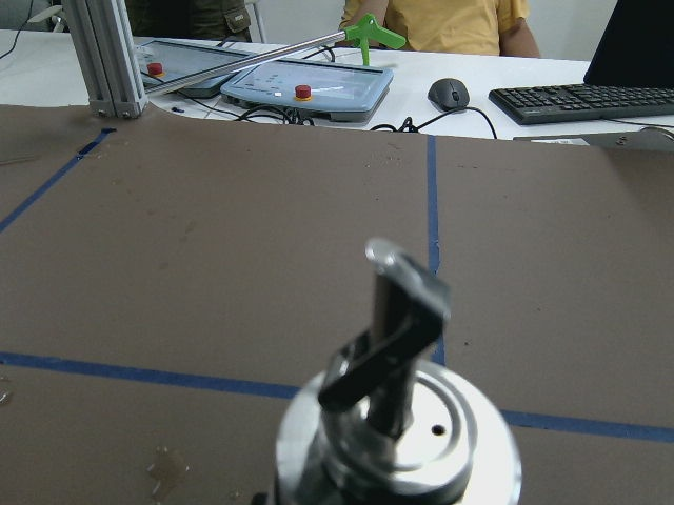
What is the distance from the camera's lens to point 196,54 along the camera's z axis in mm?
1079

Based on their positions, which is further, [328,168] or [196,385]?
[328,168]

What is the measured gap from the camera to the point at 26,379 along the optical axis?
32.0cm

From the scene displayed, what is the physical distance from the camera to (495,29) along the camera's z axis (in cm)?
140.6

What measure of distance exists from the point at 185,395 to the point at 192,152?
0.338 m

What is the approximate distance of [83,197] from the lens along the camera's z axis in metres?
0.492

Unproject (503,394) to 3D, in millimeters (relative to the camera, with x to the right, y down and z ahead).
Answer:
(109, 94, 320)

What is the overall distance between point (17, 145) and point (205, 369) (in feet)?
1.415

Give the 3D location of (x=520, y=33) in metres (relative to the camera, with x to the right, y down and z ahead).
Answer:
(0.534, -0.638, 1.422)

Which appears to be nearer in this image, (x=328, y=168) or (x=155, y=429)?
(x=155, y=429)

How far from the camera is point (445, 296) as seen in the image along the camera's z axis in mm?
157

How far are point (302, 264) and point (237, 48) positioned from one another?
36.51 inches

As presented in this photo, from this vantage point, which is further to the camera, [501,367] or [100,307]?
[100,307]

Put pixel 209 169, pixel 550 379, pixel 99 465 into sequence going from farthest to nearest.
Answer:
pixel 209 169, pixel 550 379, pixel 99 465

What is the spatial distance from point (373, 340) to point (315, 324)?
0.202 metres

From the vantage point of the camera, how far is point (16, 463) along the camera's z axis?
276mm

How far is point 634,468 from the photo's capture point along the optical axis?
281 mm

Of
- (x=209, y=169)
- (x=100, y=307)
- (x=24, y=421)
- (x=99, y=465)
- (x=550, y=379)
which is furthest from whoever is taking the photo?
(x=209, y=169)

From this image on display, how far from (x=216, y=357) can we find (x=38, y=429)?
112 mm

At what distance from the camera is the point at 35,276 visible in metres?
0.399

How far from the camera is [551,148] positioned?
0.595m

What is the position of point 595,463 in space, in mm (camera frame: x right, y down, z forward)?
(150, 124, 283)

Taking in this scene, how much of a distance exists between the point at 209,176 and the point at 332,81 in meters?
0.520
